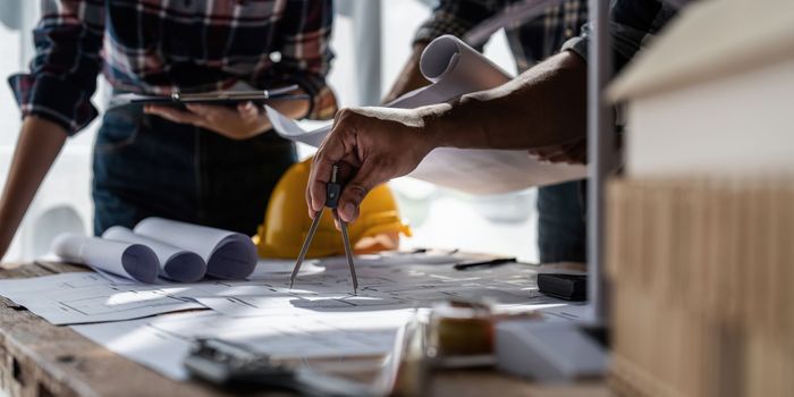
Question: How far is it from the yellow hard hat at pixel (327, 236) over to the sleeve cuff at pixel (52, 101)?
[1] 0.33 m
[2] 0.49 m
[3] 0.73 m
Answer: 2

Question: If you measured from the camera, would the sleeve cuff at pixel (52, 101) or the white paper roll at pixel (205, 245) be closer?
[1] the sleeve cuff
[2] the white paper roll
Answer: 2

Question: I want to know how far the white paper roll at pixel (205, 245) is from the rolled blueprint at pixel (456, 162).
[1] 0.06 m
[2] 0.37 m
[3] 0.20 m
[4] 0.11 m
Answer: 2

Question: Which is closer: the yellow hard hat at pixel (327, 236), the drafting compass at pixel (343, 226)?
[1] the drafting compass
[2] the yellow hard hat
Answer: 1

